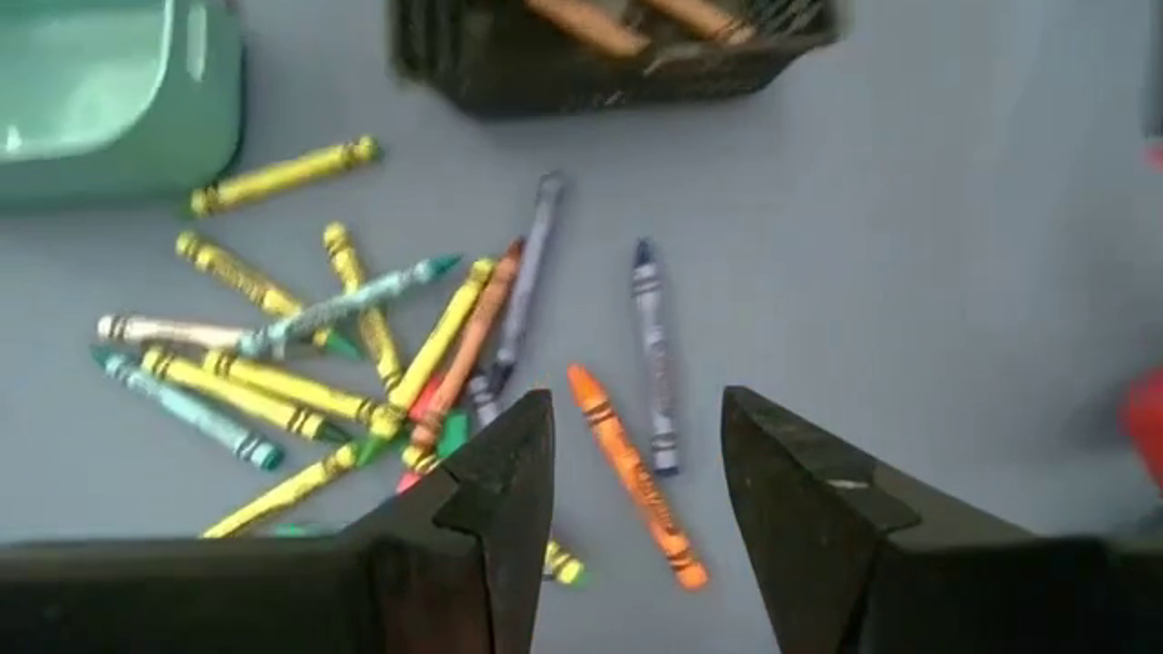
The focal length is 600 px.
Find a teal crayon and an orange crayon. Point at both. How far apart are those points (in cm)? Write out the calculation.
Teal crayon: at (251, 447), depth ≈ 22.4 cm
Orange crayon: at (591, 398), depth ≈ 22.4 cm
Gap in the image plane ≈ 13.0 cm
Depth gap = 22.4 − 22.4 = 0.0 cm
Distance = √(gap in the image plane² + depth gap²) = √(13.0² + 0.0²) = 13.0 cm
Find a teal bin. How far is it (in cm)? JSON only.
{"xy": [119, 66], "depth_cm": 26.1}
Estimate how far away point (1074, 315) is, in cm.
23.0
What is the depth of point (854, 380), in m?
0.23
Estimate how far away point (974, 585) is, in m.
0.05
